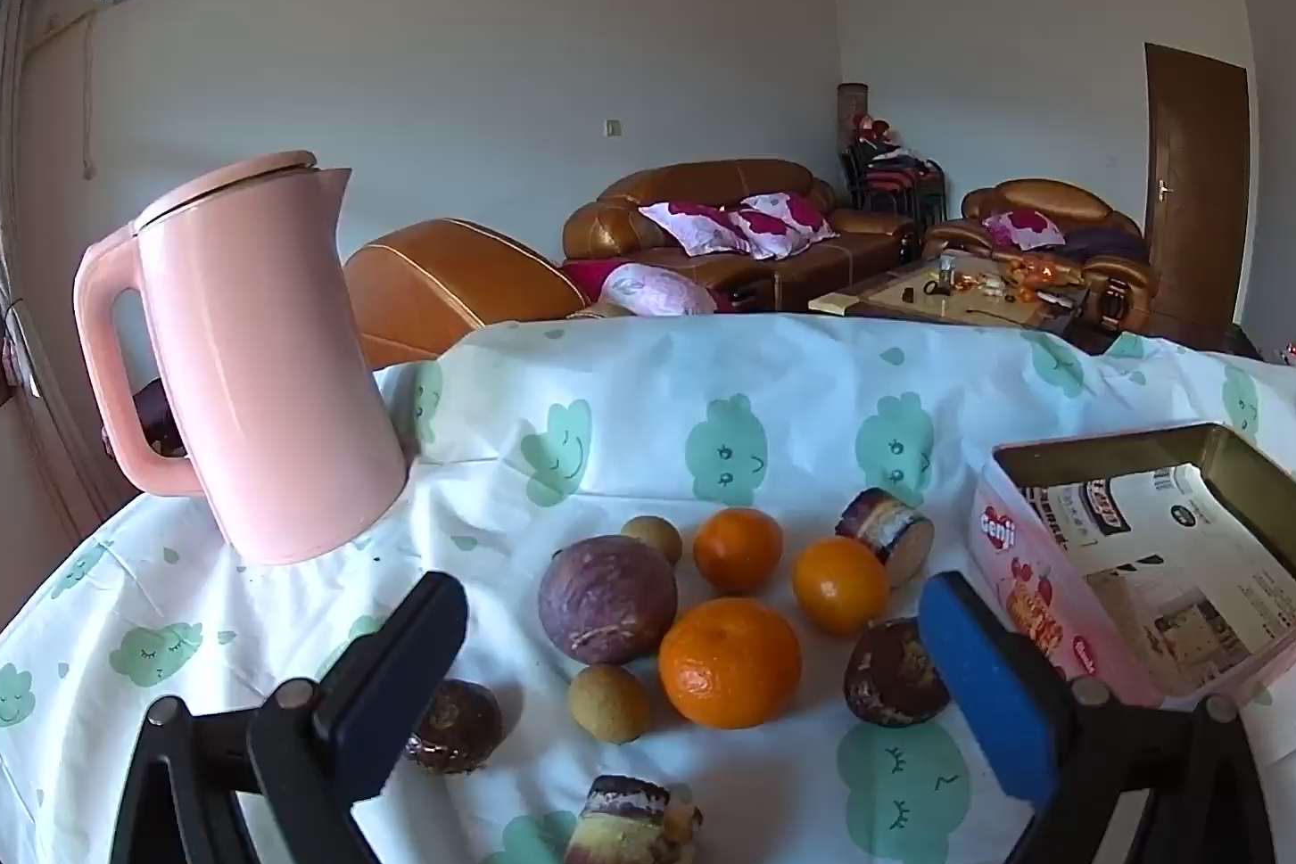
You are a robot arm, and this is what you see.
Please identify which of the pink Genji tin and the cloud-print cloth is nearest the camera.
the pink Genji tin

how far the pink kettle at pixel x=260, y=365 from the cloud-print cloth at pixel x=796, y=382
A rough figure will do.
0.29 meters

Tell me the width of the purple passion fruit in the real world. A rough figure will do.
0.05 meters

